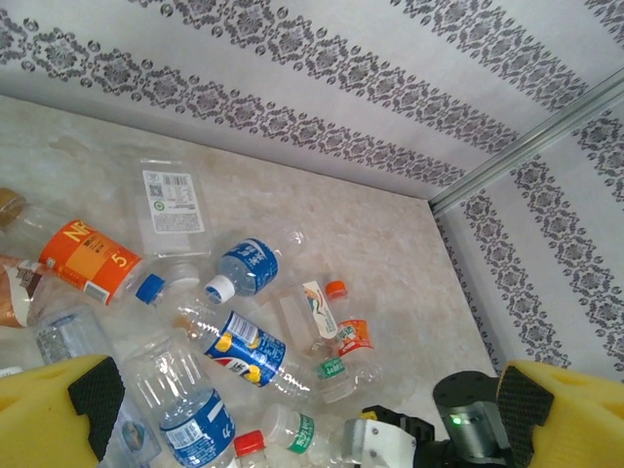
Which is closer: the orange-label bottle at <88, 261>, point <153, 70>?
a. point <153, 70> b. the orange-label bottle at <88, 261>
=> b.
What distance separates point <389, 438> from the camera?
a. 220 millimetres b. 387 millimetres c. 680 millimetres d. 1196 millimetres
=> b.
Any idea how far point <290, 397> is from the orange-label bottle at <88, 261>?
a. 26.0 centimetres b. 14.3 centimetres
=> a.
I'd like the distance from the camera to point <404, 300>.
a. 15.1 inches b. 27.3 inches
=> b.
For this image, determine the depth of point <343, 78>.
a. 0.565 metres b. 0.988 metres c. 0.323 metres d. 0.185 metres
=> a.
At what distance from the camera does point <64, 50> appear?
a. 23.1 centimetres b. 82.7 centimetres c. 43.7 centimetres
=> c.
